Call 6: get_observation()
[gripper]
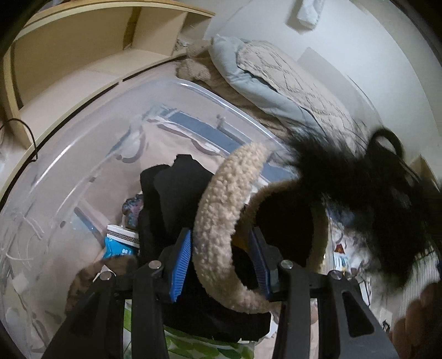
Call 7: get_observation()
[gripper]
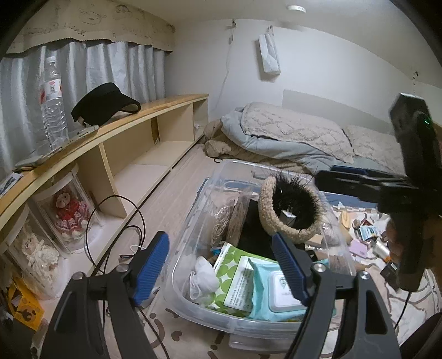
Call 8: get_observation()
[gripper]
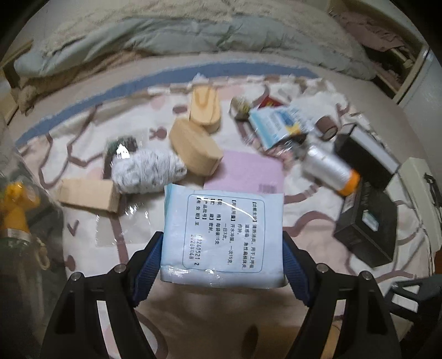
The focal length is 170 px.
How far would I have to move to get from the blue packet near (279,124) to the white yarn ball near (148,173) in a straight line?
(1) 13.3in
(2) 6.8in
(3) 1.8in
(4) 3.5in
2
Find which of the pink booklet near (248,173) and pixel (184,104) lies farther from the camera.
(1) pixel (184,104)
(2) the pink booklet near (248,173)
1
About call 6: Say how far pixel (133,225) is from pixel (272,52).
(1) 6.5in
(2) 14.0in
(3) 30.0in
3
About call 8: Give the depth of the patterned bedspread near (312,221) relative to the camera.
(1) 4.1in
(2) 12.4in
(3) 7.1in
3
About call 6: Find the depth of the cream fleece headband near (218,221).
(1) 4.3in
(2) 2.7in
1
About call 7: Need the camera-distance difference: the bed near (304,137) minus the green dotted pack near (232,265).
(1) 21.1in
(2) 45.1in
1
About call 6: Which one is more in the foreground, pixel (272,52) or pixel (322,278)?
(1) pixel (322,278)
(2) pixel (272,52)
1
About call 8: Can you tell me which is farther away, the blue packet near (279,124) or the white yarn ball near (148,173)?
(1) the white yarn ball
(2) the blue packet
2
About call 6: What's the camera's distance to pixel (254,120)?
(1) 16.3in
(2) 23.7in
2
